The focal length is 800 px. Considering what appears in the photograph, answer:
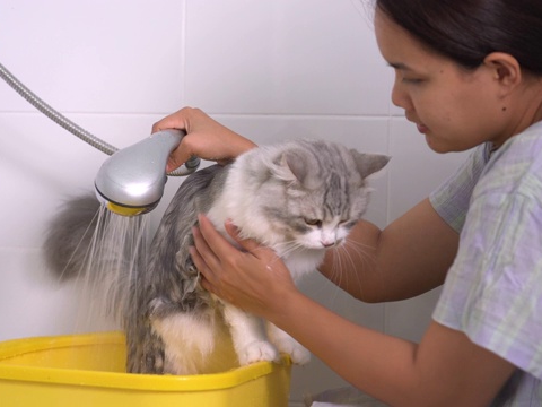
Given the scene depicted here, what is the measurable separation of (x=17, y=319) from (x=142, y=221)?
1.41ft

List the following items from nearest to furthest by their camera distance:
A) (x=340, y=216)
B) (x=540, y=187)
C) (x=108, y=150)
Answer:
1. (x=540, y=187)
2. (x=340, y=216)
3. (x=108, y=150)

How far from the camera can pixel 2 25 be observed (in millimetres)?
1752

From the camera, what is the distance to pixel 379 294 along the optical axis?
1.47 meters

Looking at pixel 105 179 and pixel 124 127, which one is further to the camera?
pixel 124 127

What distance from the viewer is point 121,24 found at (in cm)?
171

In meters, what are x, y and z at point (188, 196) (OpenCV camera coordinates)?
(-0.14, -0.01, 1.36)

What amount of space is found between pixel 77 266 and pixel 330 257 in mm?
561

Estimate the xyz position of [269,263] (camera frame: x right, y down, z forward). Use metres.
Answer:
(0.00, 0.09, 1.19)

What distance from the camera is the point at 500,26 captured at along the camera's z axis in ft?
3.20

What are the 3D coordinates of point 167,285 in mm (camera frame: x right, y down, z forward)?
(-170, 134, 1319)

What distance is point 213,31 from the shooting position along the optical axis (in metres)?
1.68

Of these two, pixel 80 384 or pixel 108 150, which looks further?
pixel 108 150

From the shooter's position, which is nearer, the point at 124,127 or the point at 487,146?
the point at 487,146

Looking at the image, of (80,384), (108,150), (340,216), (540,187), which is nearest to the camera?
(540,187)

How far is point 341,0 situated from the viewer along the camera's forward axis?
5.37ft

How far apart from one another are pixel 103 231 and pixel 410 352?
2.57ft

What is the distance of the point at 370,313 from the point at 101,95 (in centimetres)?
74

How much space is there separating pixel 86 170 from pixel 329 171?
2.26 ft

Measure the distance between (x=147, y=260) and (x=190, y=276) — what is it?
15 cm

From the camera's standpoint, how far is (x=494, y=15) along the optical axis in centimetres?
97

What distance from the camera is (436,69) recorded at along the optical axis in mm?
1021

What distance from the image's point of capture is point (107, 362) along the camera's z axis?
150cm
